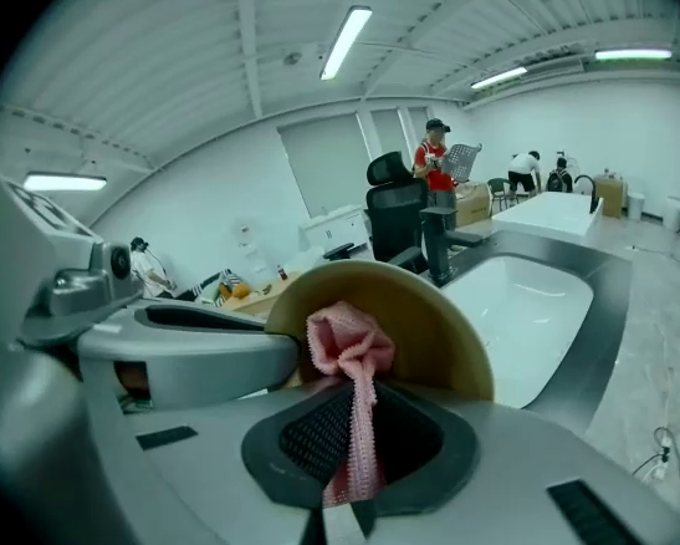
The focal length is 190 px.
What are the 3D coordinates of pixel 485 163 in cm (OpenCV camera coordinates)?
(348.0, -277.8, 344.9)

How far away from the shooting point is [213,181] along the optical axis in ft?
8.59

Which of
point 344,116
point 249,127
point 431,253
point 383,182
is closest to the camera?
point 431,253

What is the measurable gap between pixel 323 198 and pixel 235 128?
6.094ft

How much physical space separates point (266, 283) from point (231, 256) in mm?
1445

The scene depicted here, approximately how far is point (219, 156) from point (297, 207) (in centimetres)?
154.8

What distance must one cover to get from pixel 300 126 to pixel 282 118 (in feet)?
1.04

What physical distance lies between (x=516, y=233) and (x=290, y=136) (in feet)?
11.46

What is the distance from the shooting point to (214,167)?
8.405ft

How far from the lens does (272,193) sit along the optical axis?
294.6 cm

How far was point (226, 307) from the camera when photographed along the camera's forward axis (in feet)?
6.09

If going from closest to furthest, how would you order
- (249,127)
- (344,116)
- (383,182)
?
(383,182) < (249,127) < (344,116)

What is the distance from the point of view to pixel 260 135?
2.63 metres

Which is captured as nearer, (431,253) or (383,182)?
(431,253)

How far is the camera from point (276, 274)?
10.514ft

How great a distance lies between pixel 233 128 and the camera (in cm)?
235.5

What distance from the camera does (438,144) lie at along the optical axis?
1572mm

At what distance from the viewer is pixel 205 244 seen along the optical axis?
282.2cm

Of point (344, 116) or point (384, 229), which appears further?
point (344, 116)

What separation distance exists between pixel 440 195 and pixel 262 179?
2658mm

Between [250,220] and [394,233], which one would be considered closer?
[394,233]

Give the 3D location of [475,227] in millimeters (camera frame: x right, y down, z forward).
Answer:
(2097, -745, 2447)

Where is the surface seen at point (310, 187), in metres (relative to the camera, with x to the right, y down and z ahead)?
(-0.538, -1.475, 3.133)
